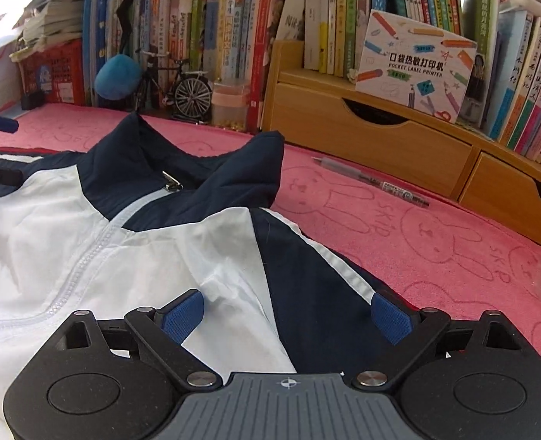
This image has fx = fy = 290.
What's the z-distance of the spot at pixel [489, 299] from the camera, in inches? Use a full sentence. The spot at pixel [489, 299] has a depth from the camera of 7.3 inches.
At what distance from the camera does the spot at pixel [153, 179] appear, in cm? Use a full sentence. In this image, the depth of the spot at pixel [153, 179] is roughly 25.4 centimetres.
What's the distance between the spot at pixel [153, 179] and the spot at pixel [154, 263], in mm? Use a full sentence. The real-world distance between the spot at pixel [153, 179] and the spot at pixel [154, 263] is approximately 109 millimetres.
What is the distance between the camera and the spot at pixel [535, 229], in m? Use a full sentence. The spot at pixel [535, 229] appears at a camera distance of 0.236 metres.
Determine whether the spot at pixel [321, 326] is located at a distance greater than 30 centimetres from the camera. No
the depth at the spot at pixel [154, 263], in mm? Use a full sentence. Along the camera's viewing axis, the spot at pixel [154, 263] is 173 millimetres out.
